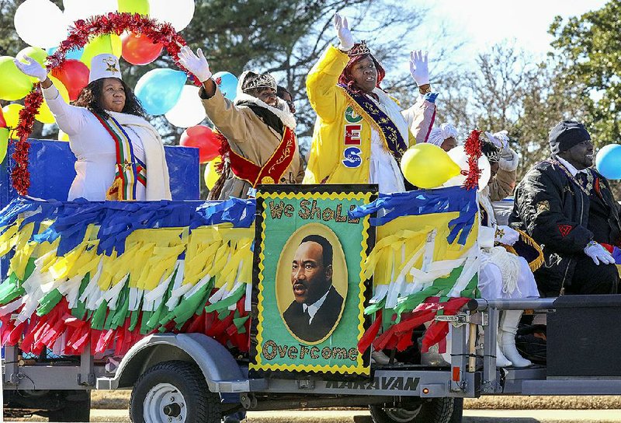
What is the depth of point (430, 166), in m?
11.930
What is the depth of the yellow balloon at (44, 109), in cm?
1593.0
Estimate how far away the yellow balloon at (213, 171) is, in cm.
1875.0
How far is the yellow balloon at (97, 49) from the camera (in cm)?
1588.3
